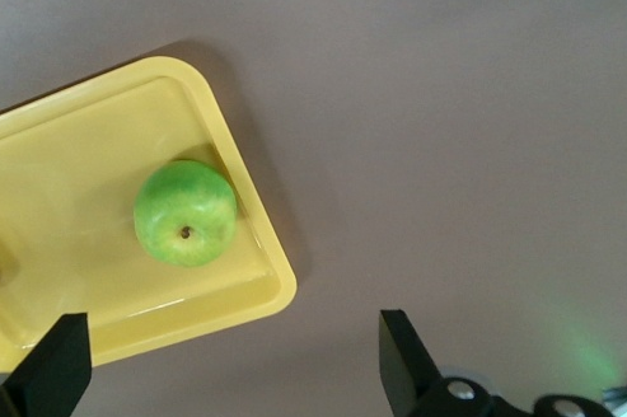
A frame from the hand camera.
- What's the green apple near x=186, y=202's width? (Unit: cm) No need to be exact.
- 8 centimetres
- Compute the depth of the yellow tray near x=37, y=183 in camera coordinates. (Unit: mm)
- 420 millimetres
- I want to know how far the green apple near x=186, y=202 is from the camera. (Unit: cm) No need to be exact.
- 36 centimetres
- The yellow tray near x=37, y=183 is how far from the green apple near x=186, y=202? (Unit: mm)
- 153 millimetres
